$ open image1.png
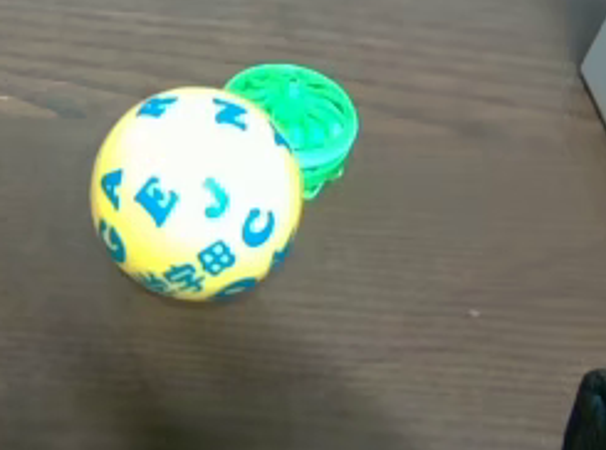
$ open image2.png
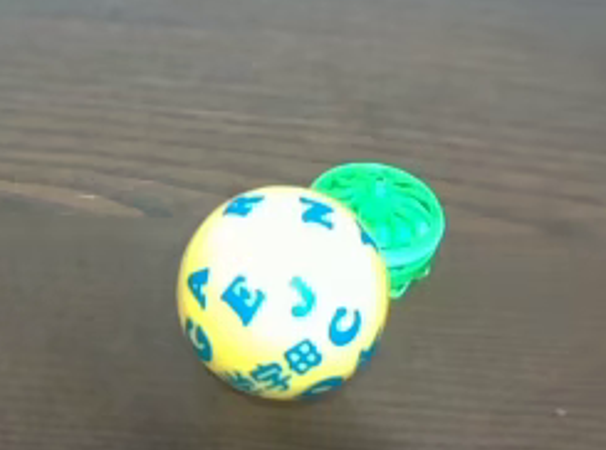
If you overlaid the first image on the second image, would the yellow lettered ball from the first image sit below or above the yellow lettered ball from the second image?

above

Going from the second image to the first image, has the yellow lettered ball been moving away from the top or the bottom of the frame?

the bottom

